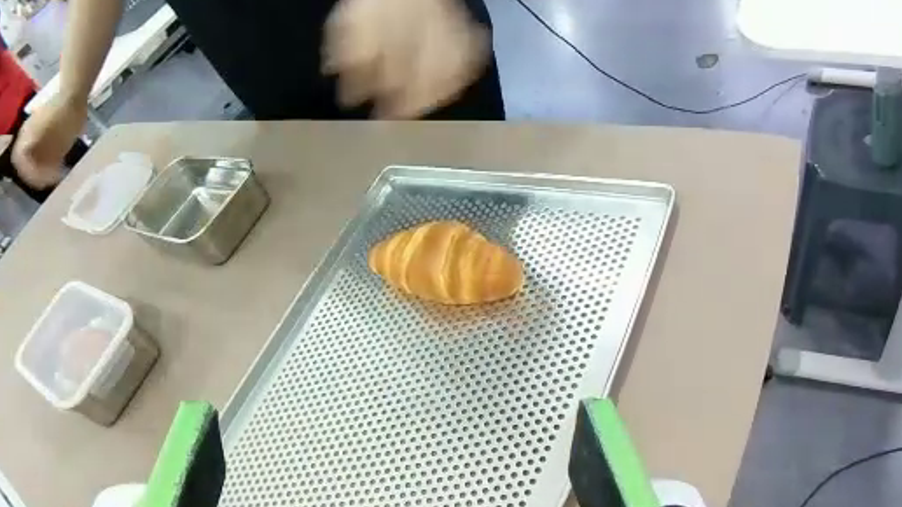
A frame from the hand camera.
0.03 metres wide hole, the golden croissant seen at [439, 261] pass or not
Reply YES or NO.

NO

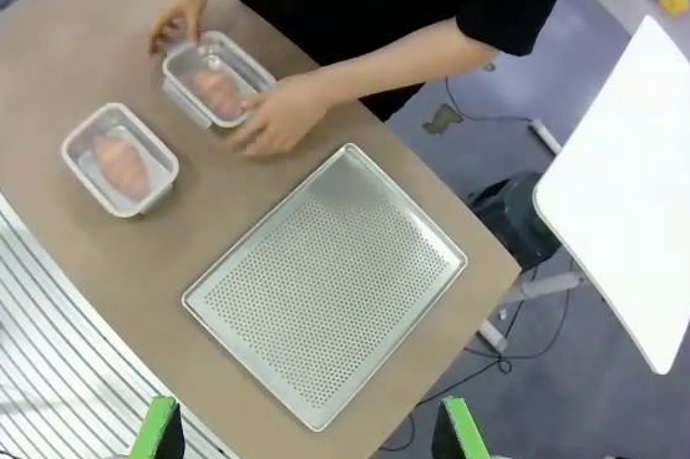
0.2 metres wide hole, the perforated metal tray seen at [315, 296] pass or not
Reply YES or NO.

NO

